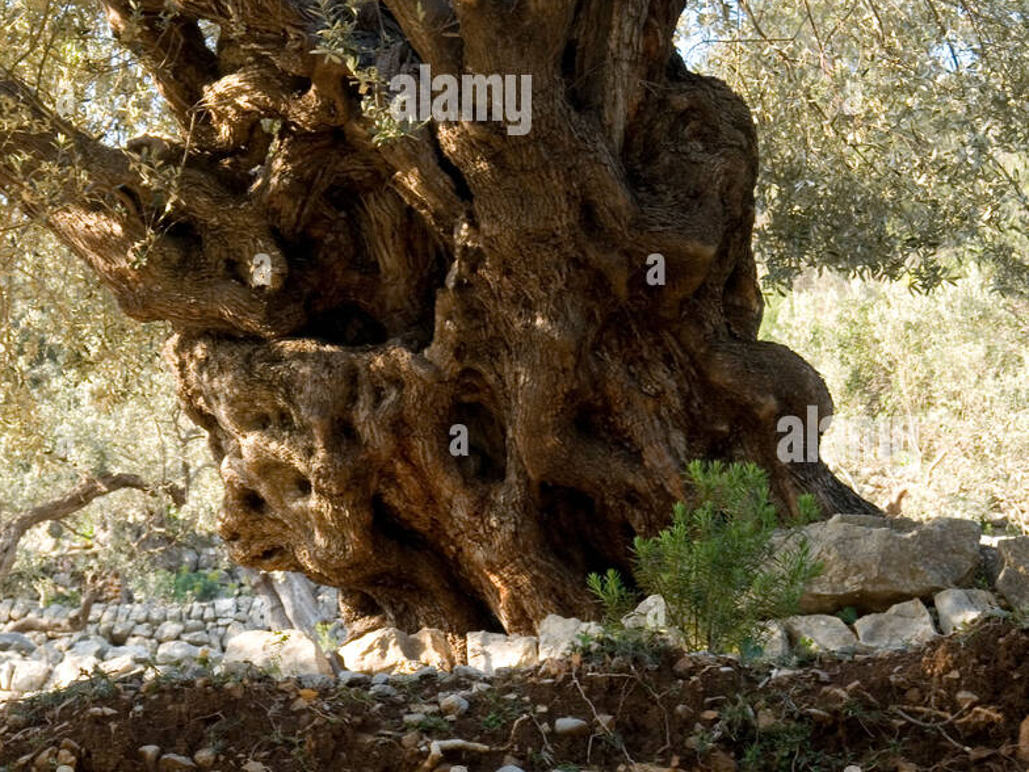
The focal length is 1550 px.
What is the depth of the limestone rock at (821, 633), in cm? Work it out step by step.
Edges: (786, 632), (856, 638)
True size ≈ 27.8 cm
Apparent size = √((856 - 786)² + (638 - 632)²) = 70 px
Distance from the camera = focal length · true size / apparent size = 1550 · 27.8 / 70 = 615.6 cm
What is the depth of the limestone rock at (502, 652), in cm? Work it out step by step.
Edges: (466, 652), (538, 652)
True size ≈ 29.2 cm
Apparent size = 538 - 466 = 72 px
Distance from the camera = focal length · true size / apparent size = 1550 · 29.2 / 72 = 628.6 cm
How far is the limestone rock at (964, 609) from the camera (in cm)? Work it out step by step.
Edges: (936, 619), (995, 599)
True size ≈ 26.2 cm
Apparent size = √((995 - 936)² + (619 - 599)²) = 62 px
Distance from the camera = focal length · true size / apparent size = 1550 · 26.2 / 62 = 655.0 cm
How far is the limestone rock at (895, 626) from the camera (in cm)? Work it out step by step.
Edges: (859, 643), (932, 616)
True size ≈ 31.6 cm
Apparent size = √((932 - 859)² + (643 - 616)²) = 78 px
Distance from the camera = focal length · true size / apparent size = 1550 · 31.6 / 78 = 627.9 cm
